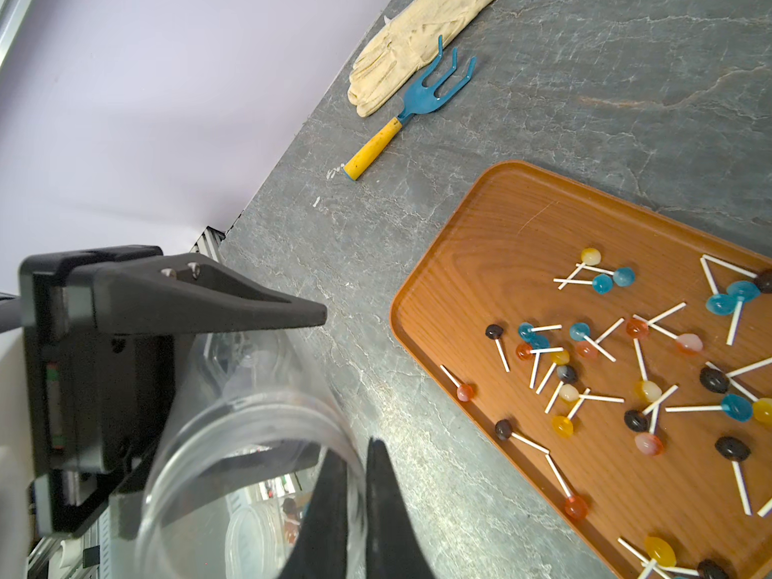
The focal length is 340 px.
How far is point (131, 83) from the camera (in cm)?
52.2
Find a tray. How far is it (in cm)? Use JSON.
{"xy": [491, 230], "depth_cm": 35.9}
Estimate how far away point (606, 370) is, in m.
0.271
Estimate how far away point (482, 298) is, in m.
0.345
